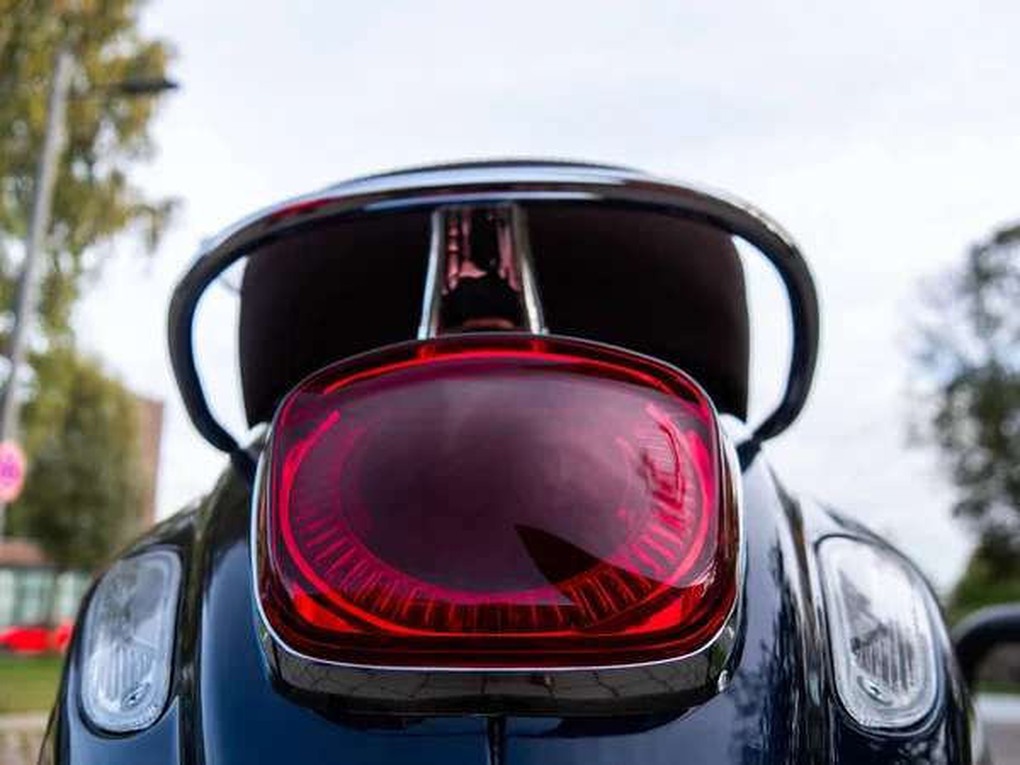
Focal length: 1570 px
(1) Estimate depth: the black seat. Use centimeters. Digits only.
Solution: 70.6
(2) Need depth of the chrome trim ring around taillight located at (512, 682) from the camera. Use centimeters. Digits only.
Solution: 48.0
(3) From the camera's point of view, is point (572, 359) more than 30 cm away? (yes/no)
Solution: Yes
